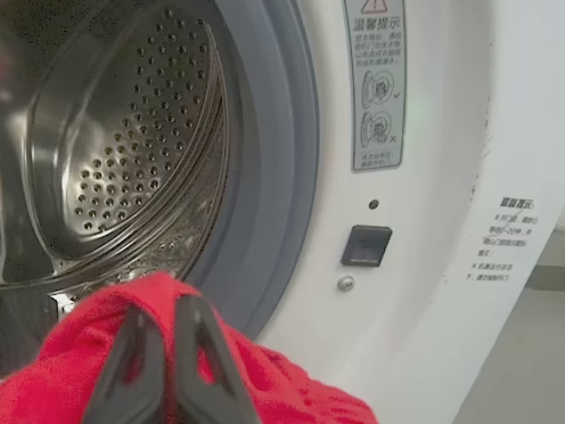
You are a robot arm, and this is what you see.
is the camera less than 100 mm away from the grey gasket at <287, 168>
=> Nope
How far away from the viewer does the spot at <87, 21> sit? Report lengths in millimetres.
=> 486
how about the spot at <292, 201>, is it farther than 120 mm from the camera
=> Yep
Camera-to-spot at <163, 115> range? Report lengths in millimetres.
=> 541
Answer this for the image: the spot at <401, 35> closer to the camera than the spot at <376, 247>?
=> Yep
Please determine how far apart the spot at <401, 35> and the grey gasket at <287, 168> are. Report lengths in millimetres.
=> 70
Please compute the straight-line distance between the spot at <292, 201> and the spot at <83, 56>. Report lengths in millimetres.
=> 335
